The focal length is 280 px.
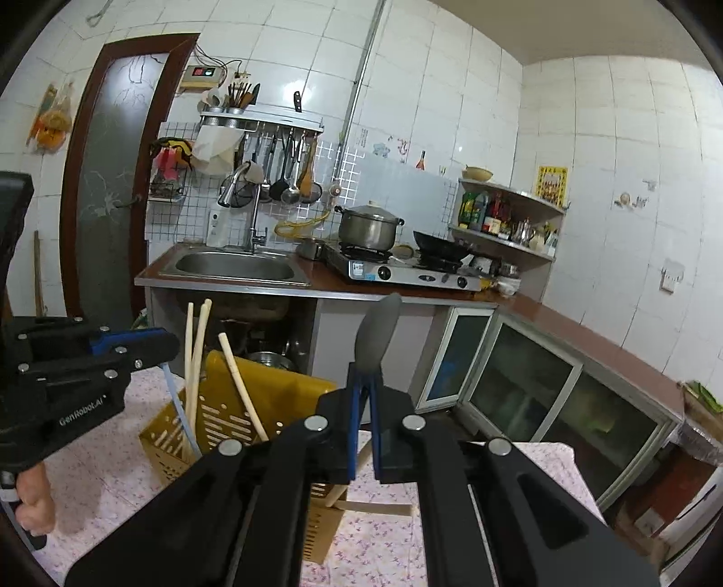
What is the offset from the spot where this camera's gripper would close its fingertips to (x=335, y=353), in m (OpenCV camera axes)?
(-0.105, 0.178, 0.916)

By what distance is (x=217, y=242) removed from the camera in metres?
1.144

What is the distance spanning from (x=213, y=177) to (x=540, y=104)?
7.416 feet

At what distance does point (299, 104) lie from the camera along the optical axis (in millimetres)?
1090

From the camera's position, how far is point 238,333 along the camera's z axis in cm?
112.2

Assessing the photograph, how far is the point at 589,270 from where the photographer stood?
4.040ft

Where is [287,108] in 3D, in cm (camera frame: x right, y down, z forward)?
(-36.5, -91.4, 109.1)

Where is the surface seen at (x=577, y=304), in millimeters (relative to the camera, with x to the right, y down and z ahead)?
(1290, 43, 1307)

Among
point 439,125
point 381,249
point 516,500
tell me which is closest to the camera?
point 516,500

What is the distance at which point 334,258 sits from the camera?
1.123 m

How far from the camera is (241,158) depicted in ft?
3.476

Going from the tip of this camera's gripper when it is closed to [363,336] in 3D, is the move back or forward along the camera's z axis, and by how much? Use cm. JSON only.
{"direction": "back", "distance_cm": 1.8}

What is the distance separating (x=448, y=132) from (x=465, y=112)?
9.06 inches

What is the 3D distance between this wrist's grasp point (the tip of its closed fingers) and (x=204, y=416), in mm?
176

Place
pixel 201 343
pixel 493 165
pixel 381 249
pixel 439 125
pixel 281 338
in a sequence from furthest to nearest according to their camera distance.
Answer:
pixel 493 165
pixel 439 125
pixel 281 338
pixel 381 249
pixel 201 343

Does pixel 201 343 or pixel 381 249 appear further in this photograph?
pixel 381 249

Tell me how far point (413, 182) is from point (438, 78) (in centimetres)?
75.4

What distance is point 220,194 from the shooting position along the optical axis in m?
1.125

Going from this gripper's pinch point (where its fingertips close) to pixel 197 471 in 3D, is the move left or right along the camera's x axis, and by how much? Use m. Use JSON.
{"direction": "left", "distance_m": 0.045}

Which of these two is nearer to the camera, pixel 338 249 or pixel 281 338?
pixel 338 249

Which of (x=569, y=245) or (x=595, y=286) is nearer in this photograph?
(x=595, y=286)

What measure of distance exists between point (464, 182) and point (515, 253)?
0.616m

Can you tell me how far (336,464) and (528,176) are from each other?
217.3 centimetres

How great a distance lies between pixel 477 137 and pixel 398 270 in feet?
4.144

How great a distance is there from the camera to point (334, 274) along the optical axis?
1095mm

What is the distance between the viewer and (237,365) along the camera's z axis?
19.3 centimetres

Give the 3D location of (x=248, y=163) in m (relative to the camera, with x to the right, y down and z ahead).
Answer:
(-0.440, -0.516, 0.923)
